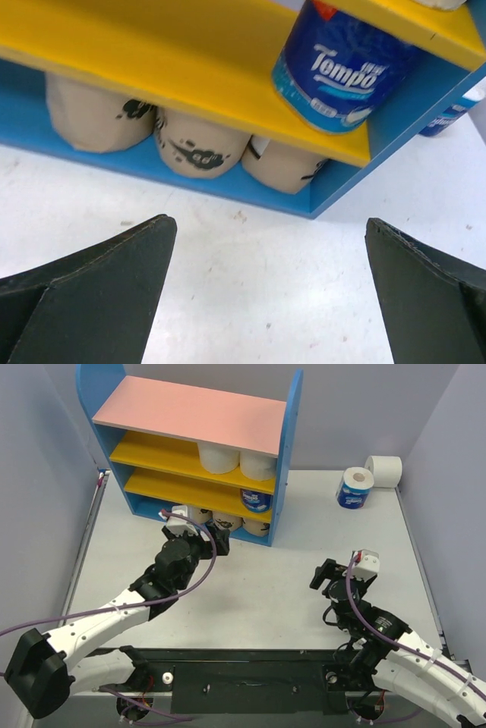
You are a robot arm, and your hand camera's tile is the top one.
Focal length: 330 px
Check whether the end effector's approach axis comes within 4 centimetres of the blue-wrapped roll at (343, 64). nope
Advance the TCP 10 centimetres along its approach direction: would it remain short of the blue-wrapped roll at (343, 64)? yep
